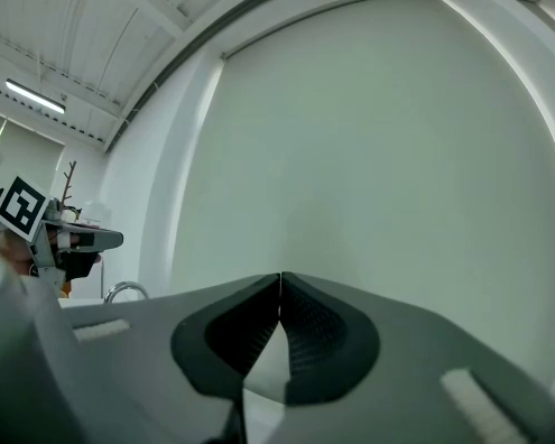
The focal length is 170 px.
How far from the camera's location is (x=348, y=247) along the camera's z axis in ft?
1.335

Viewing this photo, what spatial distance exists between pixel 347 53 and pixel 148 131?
1409 mm

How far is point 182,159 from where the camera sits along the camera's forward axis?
2.700 ft

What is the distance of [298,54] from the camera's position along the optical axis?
1.979 ft

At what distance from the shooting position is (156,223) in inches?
28.61

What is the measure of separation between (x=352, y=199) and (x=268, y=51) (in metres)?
1.079

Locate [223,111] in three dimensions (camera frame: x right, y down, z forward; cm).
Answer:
(-31.0, -60.7, 79.9)

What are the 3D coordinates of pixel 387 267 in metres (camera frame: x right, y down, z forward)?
(0.253, 0.114, 0.354)

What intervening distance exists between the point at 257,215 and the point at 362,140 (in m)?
0.403

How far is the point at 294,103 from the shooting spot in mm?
560

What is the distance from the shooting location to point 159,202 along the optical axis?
739 mm

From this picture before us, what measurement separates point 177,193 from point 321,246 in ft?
2.509

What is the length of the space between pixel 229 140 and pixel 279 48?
0.681 metres

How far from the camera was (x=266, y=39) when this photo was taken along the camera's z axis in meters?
0.782

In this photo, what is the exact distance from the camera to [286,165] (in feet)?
1.747

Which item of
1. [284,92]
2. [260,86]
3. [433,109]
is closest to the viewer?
[433,109]

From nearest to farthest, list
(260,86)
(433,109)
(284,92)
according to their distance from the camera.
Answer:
1. (433,109)
2. (284,92)
3. (260,86)

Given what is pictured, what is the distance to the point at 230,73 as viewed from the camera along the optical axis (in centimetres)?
88.1

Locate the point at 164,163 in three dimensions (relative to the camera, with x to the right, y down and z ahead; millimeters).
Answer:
(-588, -283, 746)

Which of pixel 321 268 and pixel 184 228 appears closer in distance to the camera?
pixel 321 268

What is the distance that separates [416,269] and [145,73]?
2.717 meters

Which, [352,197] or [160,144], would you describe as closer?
[352,197]

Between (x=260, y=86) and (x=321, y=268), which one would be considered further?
(x=260, y=86)
